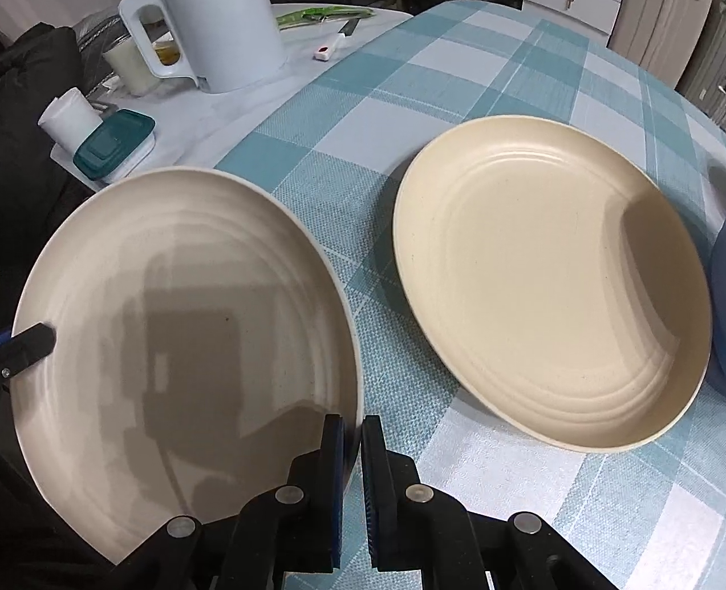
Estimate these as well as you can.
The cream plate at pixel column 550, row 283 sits 0.168m from the camera.
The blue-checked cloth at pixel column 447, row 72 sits 0.256m from the camera.
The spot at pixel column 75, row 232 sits 0.134m from the camera.
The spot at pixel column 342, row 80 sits 0.257m from the camera.
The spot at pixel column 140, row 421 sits 0.141m from the camera.
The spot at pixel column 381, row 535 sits 0.064m from the camera.
